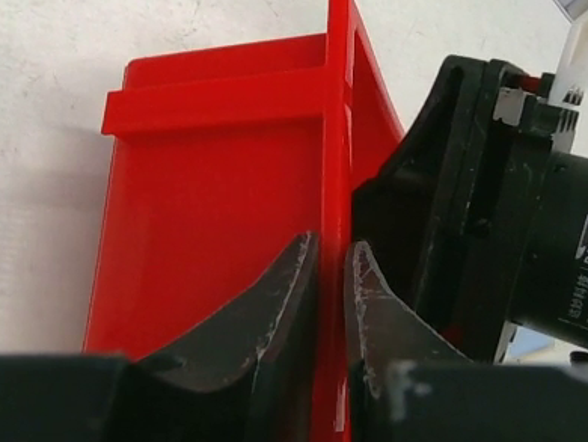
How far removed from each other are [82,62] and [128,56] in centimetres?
2.1

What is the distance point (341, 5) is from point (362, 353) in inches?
4.41

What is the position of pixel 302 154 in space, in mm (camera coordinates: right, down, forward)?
(2, -18, 156)

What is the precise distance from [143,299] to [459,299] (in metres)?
0.086

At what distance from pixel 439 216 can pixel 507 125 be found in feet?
0.100

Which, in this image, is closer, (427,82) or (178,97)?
(178,97)

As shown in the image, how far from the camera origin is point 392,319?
0.093m

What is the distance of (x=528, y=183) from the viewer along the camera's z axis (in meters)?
0.149

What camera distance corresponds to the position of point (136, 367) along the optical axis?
0.035m

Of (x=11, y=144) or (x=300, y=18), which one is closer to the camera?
(x=11, y=144)

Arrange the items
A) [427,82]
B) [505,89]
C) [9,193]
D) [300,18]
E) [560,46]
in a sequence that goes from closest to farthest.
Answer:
[505,89]
[9,193]
[300,18]
[427,82]
[560,46]

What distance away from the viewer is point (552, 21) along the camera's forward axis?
1.763 ft

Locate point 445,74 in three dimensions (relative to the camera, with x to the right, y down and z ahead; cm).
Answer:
(4.1, -4.0, 15.7)

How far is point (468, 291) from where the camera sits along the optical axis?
0.157 meters

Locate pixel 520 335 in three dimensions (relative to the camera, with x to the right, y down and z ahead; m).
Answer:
(0.158, 0.080, 0.405)

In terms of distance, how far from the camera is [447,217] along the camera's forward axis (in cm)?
15.9

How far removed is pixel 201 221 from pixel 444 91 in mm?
75

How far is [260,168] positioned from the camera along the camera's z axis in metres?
0.161

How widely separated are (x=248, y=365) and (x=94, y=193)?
18.4 centimetres

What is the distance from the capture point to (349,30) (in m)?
0.160

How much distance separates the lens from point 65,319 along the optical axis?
0.226 meters

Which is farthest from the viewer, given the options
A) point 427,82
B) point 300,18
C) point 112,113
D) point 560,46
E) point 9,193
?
point 560,46

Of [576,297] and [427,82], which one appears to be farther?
[427,82]
